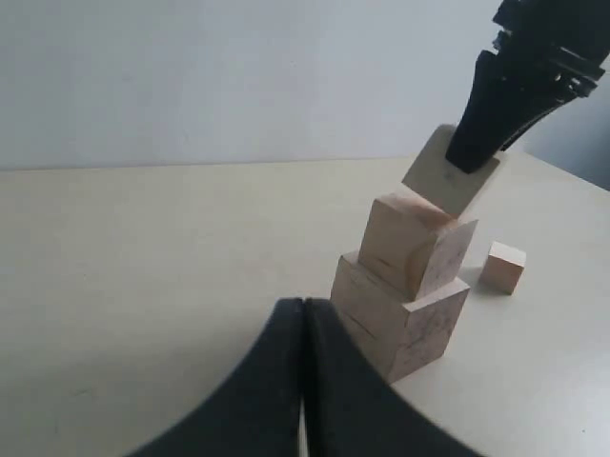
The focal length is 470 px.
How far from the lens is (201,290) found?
17.97 inches

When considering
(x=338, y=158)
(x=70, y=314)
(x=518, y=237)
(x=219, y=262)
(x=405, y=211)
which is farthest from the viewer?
(x=338, y=158)

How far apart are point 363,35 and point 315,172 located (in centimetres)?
23.3

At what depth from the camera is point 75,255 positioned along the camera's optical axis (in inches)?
18.80

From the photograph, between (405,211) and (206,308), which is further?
(206,308)

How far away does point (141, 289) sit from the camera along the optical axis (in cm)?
44.6

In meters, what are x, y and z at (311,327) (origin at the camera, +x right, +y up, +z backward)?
(0.002, -0.025, -0.098)

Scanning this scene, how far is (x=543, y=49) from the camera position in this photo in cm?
26.6

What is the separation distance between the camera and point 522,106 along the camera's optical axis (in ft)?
0.930

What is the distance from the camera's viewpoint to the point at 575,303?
54.0cm

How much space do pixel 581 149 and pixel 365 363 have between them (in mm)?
1323

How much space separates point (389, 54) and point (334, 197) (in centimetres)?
28.1

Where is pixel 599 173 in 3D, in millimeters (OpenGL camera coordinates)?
(812, 92, -1298)

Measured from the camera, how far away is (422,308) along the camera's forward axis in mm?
356

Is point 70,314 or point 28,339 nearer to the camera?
point 28,339

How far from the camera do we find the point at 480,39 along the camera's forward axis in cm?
87.2

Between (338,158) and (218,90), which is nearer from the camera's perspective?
(218,90)

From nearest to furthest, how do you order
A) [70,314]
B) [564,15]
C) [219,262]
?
[564,15] → [70,314] → [219,262]

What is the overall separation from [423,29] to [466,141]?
566 millimetres

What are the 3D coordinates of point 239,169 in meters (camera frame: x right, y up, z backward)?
(-0.101, 0.060, -0.744)

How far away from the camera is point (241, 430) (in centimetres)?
6.3

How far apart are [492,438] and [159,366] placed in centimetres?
25.7

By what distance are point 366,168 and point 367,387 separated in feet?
2.544
